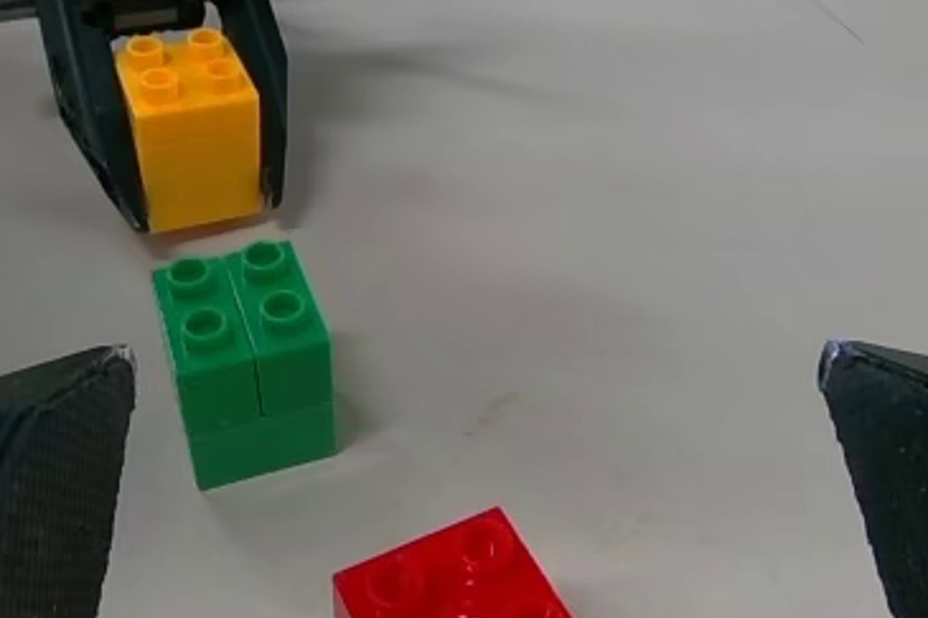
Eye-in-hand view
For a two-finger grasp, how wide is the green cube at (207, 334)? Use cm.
1.5 cm
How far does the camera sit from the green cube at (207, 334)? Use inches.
7.4 in
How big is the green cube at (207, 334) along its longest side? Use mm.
34 mm
